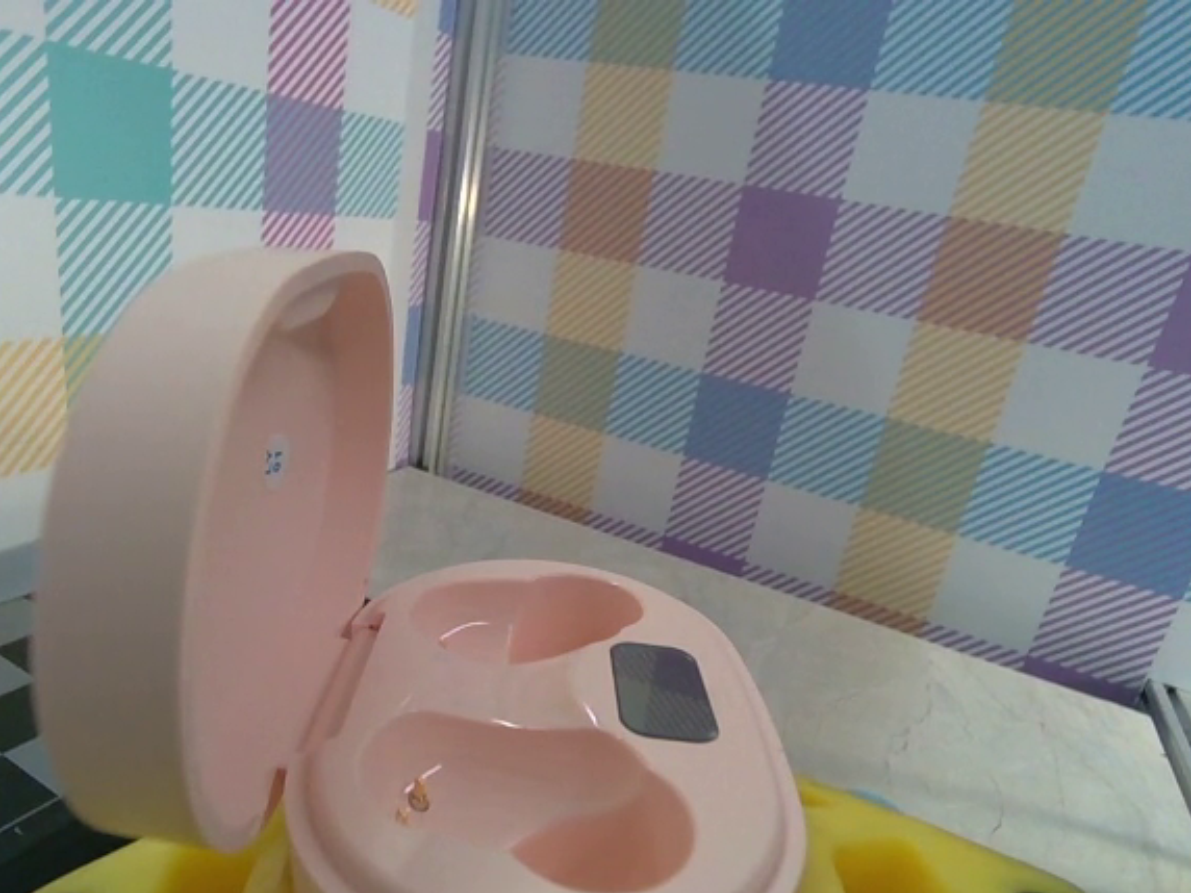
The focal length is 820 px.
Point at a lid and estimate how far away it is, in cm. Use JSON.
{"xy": [198, 384], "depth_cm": 4.9}
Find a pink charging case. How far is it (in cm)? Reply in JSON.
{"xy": [521, 760], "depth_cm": 6.7}
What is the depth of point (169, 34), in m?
0.546
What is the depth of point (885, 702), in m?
0.588
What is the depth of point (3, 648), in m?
0.420
